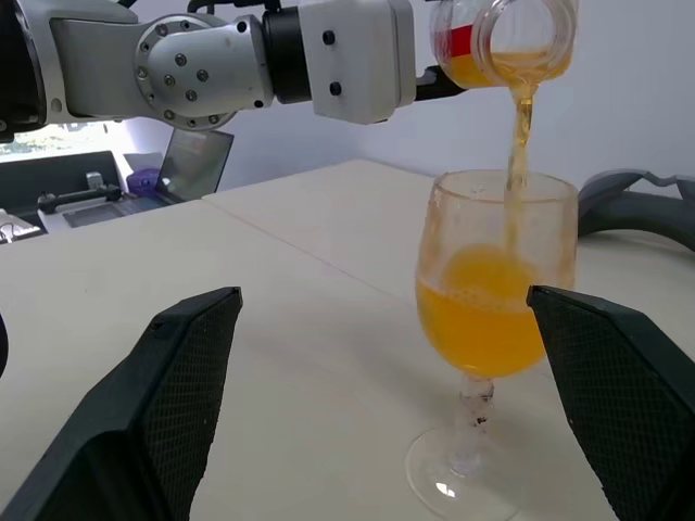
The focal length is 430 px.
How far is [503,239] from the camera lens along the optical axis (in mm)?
171

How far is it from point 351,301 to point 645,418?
0.360 m

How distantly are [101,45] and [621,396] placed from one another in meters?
0.245

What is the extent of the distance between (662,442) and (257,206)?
26.15 inches

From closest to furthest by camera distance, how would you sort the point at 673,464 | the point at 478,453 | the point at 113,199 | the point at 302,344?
the point at 673,464
the point at 478,453
the point at 302,344
the point at 113,199

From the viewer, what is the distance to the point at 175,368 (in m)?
0.066

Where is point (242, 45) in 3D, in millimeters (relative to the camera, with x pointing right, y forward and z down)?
(-50, 207, -105)

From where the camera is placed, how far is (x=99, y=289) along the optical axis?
453 millimetres

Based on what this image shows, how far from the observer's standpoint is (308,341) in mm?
363

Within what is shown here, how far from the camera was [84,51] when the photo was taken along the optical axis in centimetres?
20.1

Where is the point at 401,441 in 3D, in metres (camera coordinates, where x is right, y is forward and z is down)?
(0.036, 0.268, 0.114)

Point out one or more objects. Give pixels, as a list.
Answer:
- wine glass (490, 325)

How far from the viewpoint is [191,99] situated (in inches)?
8.67

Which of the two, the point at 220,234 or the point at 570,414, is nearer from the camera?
the point at 570,414

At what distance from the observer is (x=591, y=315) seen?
3.13 inches

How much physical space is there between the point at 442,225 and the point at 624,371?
0.119 meters

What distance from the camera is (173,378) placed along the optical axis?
0.215ft

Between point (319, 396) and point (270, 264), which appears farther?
point (270, 264)
